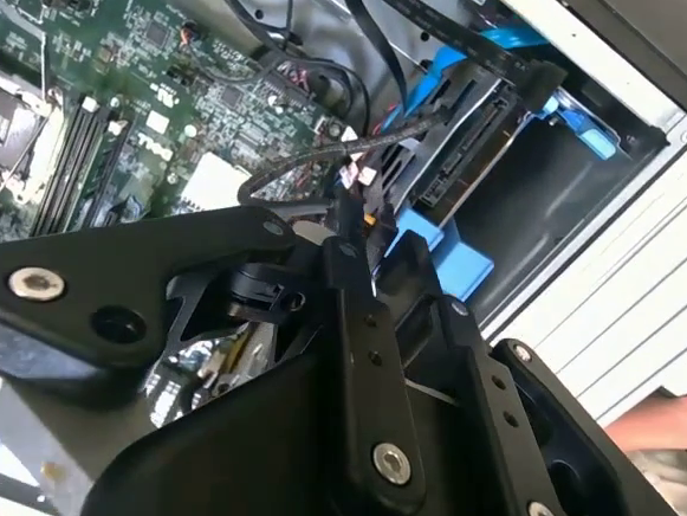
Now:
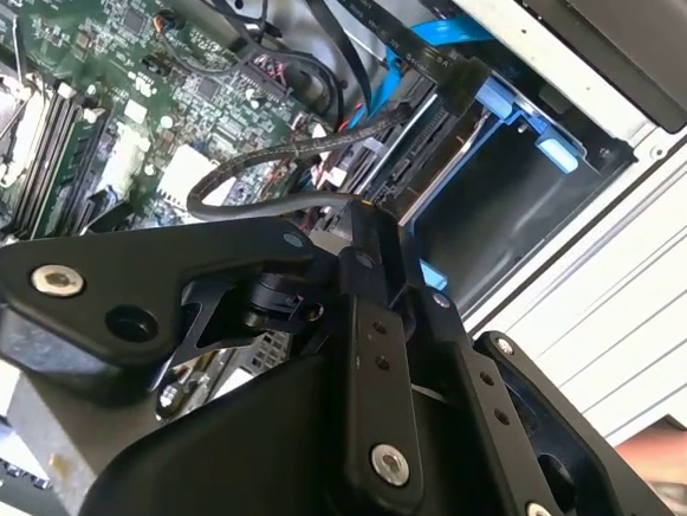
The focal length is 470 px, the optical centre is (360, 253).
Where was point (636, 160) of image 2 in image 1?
[668, 144]
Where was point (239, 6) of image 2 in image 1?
[259, 16]
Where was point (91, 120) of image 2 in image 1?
[116, 132]
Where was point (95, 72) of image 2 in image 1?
[116, 85]
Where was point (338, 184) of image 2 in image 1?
[368, 182]
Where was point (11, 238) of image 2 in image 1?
hidden
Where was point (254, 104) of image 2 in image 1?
[278, 110]
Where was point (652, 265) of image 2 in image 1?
[650, 243]
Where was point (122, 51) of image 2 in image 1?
[144, 63]
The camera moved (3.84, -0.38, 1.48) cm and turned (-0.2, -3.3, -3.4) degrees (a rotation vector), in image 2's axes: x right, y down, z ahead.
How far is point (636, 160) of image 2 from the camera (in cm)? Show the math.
In image 1: (668, 144)
Lens distortion: small
Without the rotation = (668, 144) rotated by (0.2, 3.3, 3.4) degrees = (715, 158)
Parallax in x = 715 - 636 = 79 px
Pixels from centre = 715 - 360 = 355 px
Depth = (focal length * move right - pixels from centre * move ahead) / parallax = (470 * 3.84 - 355 * 1.48) / 79 = (1804.8 - 525.4) / 79 = 1279.4 / 79 = 16.2 cm
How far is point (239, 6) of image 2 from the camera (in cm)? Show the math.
In image 1: (259, 16)
Lens distortion: small
Without the rotation = (259, 16) rotated by (0.2, 3.3, 3.4) degrees = (301, 12)
Parallax in x = 301 - 239 = 62 px
Pixels from centre = 301 - 360 = -59 px
Depth = (focal length * move right - pixels from centre * move ahead) / parallax = (470 * 3.84 - (-59) * 1.48) / 62 = (1804.8 - (-87.32)) / 62 = 1892.12 / 62 = 30.5 cm
